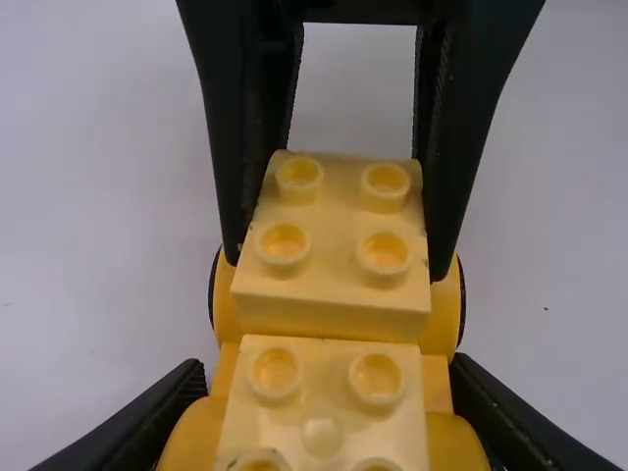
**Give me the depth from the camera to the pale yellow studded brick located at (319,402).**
In this image, the depth of the pale yellow studded brick located at (319,402) is roughly 6.3 centimeters.

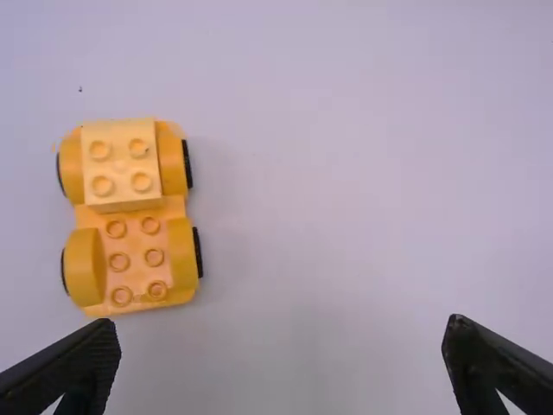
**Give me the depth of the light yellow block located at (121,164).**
In this image, the depth of the light yellow block located at (121,164) is roughly 14.9 centimeters.

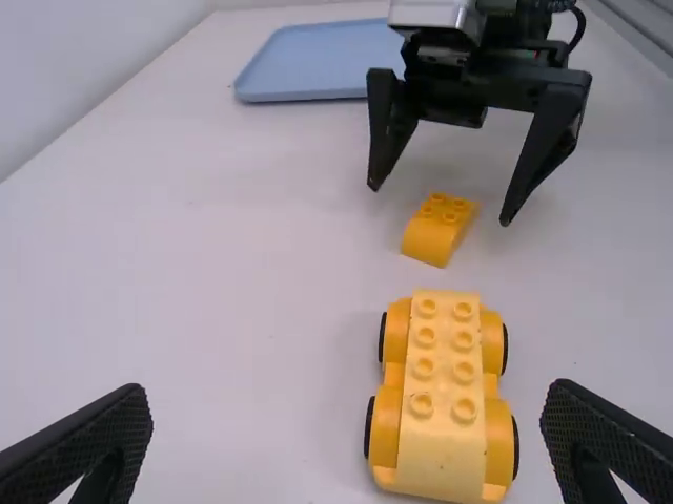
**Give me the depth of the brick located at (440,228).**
In this image, the depth of the brick located at (440,228) is roughly 26.4 centimeters.

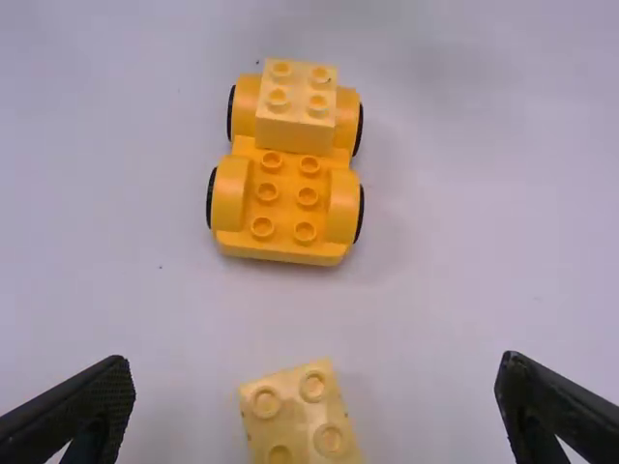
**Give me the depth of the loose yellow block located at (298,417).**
In this image, the depth of the loose yellow block located at (298,417) is roughly 11.7 centimeters.

